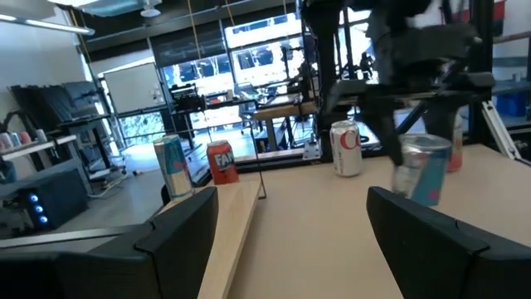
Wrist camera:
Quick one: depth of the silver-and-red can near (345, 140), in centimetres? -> 60 centimetres
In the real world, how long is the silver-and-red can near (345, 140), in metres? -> 0.13 metres
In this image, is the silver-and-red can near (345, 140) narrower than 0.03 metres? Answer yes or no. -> no
